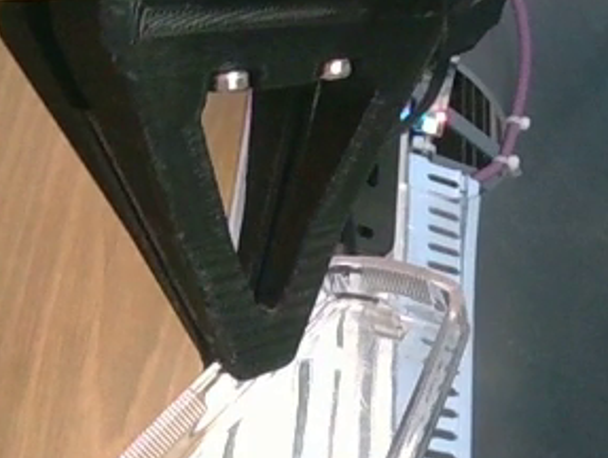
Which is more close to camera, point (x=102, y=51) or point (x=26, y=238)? point (x=102, y=51)
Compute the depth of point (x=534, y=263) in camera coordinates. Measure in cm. 44.8
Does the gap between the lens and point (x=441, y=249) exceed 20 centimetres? yes
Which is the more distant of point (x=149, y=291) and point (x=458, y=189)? point (x=458, y=189)
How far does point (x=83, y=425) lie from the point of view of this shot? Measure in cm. 32.1
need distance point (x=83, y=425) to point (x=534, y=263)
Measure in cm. 25.3
